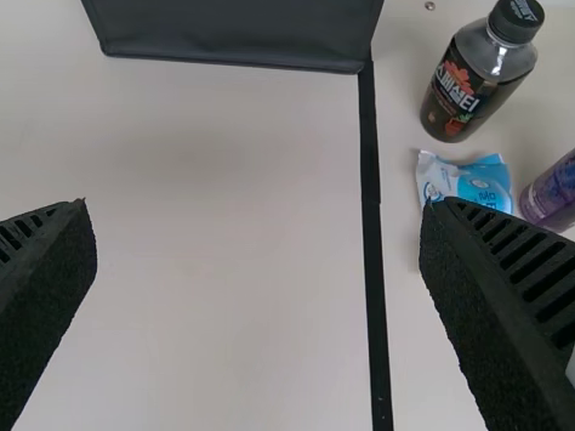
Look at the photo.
Would tapping the wet wipes pack from the right move it closer to the middle of the image?
=> yes
If this image loads line by line from the top down, which of the wet wipes pack or the bottle seen at (489, 57) appears on screen first?
=> the bottle
